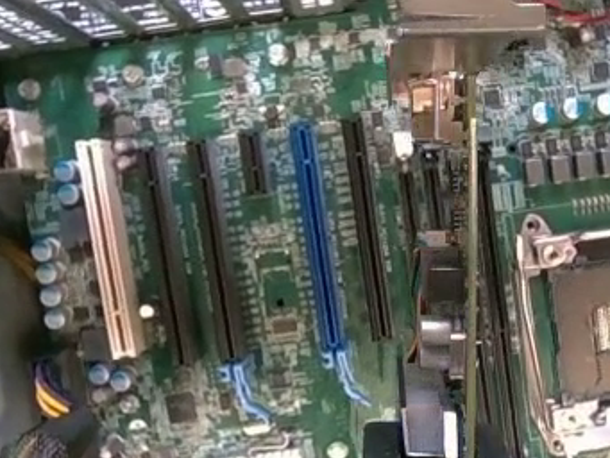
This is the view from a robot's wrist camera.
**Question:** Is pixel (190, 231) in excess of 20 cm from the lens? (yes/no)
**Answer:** yes

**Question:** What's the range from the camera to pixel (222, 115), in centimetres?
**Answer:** 29.0 cm or so.

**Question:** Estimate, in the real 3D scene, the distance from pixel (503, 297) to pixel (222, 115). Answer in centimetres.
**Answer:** That's roughly 13.5 cm.

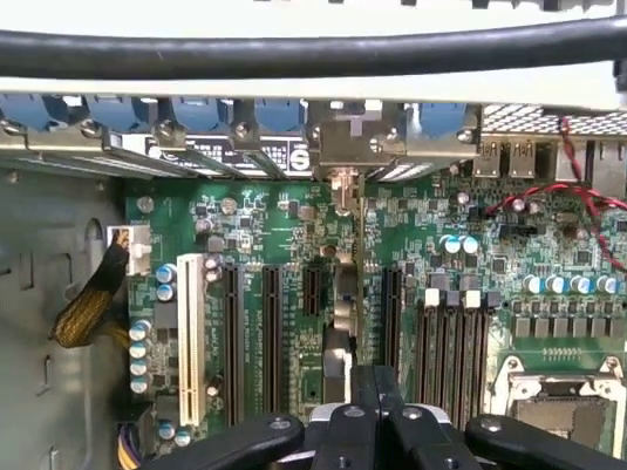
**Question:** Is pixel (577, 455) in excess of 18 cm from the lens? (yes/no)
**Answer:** no

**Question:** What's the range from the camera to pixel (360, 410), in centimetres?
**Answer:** 11.3 cm or so.

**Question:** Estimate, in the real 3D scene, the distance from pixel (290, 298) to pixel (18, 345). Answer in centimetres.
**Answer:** That's roughly 11.9 cm.

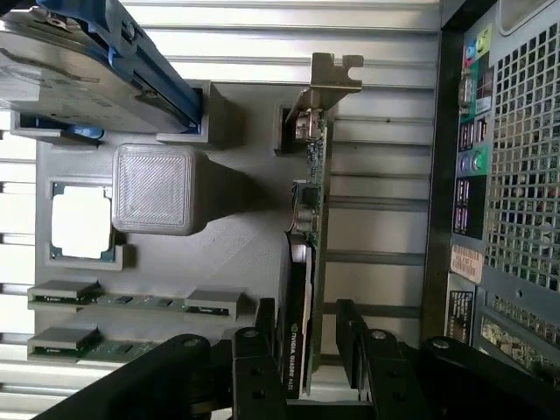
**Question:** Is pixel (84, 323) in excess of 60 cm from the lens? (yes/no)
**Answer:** no

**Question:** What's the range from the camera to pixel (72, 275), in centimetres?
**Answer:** 25.6 cm or so.

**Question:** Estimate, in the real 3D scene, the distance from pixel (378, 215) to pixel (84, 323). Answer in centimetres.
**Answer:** That's roughly 23.3 cm.

